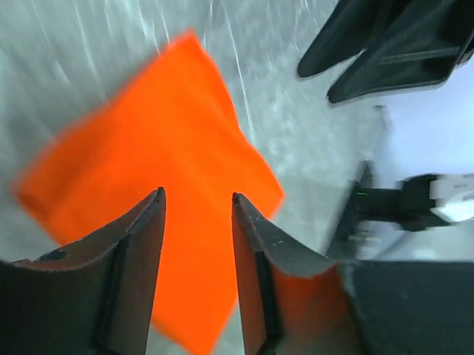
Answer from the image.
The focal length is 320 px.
Input: Question for the scene: gripper goes 3 inches ahead in its facing direction — is the orange cloth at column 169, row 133 still beyond it?
Output: Yes.
